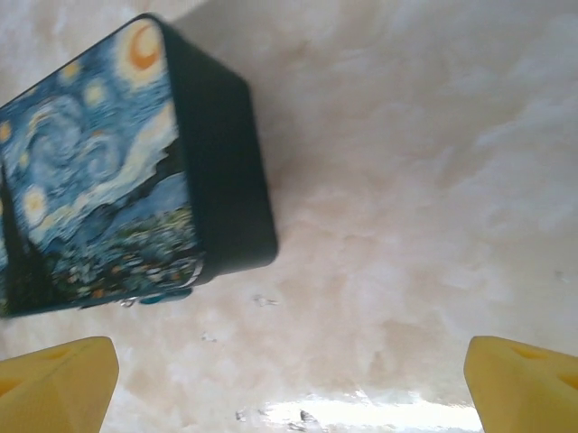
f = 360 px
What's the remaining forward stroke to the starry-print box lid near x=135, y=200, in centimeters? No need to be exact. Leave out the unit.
8
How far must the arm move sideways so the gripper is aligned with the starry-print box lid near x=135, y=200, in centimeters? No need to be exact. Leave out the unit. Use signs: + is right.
-7
